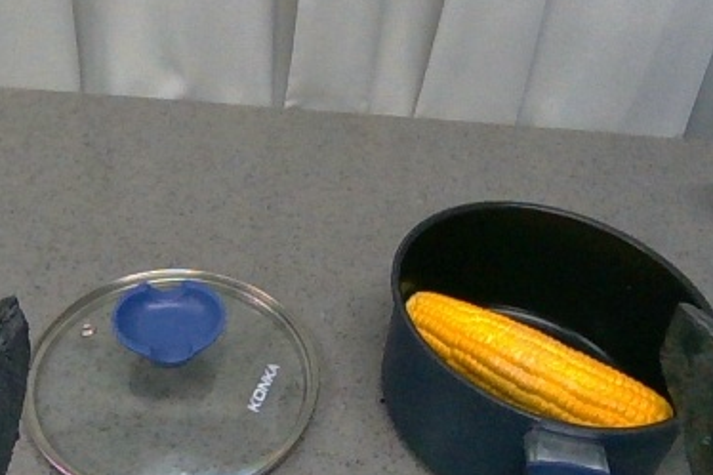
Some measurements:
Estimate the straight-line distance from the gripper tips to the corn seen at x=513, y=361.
About 309 mm.
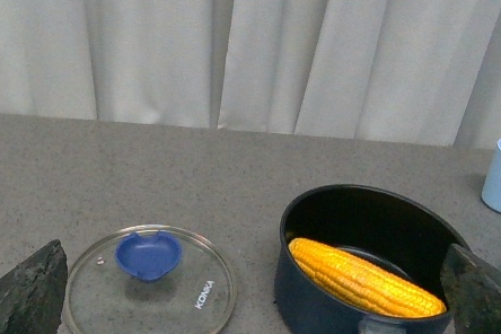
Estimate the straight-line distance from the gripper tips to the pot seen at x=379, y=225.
About 405 mm.
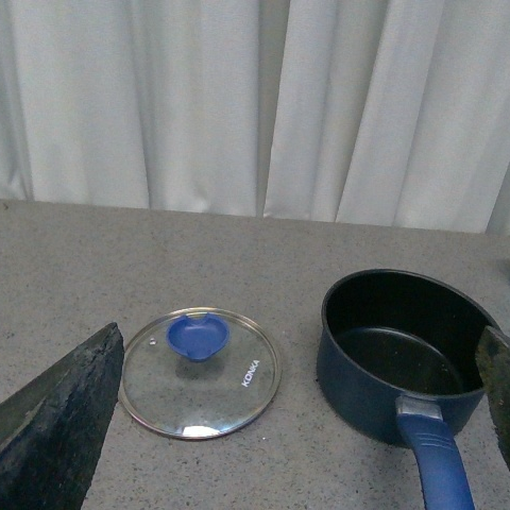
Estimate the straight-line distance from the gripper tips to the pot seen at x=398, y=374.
About 384 mm.
